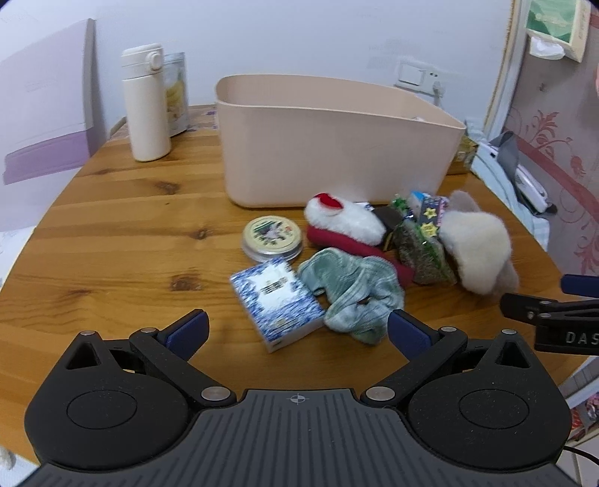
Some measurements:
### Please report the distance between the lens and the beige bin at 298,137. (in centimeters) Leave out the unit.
23.5

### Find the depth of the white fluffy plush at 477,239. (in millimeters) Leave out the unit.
230

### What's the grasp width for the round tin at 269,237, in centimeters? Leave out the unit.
5.1

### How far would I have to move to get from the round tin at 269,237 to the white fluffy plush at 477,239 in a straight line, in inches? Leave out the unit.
7.8

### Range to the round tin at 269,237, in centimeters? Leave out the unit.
24.0

